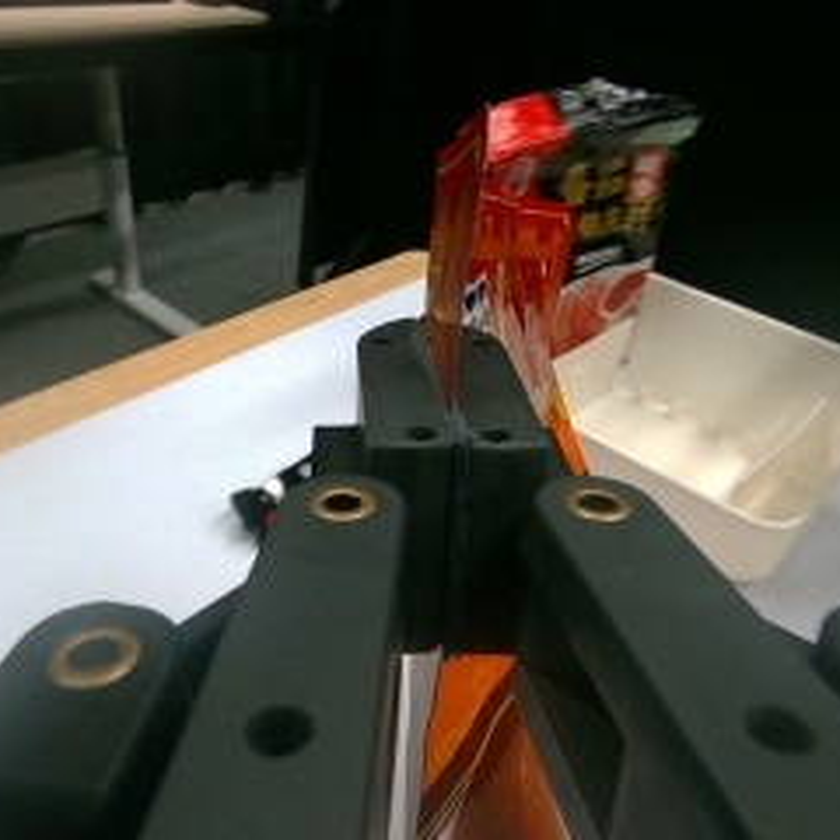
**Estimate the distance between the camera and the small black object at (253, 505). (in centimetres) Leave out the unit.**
40.7

